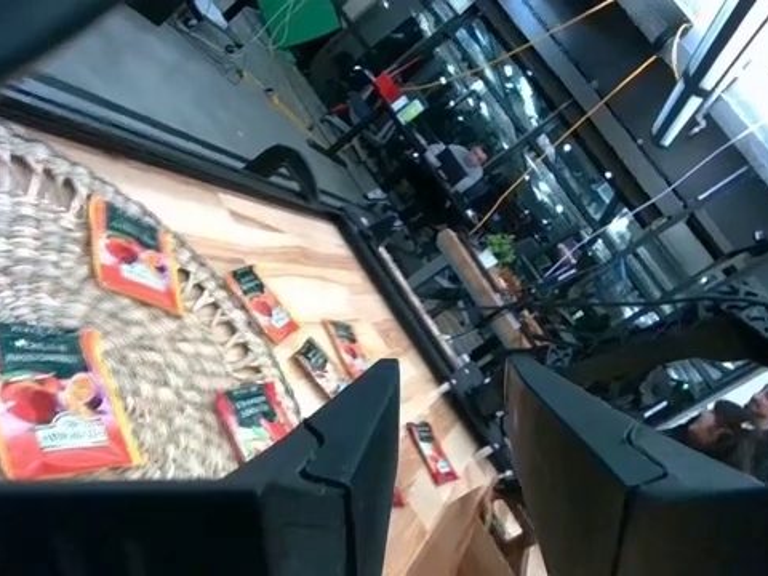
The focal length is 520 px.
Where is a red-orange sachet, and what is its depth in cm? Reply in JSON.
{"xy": [56, 421], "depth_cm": 22.3}
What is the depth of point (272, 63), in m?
4.277
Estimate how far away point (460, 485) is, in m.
0.600
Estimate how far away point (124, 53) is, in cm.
255.6
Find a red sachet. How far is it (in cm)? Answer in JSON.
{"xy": [440, 469], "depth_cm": 57.3}
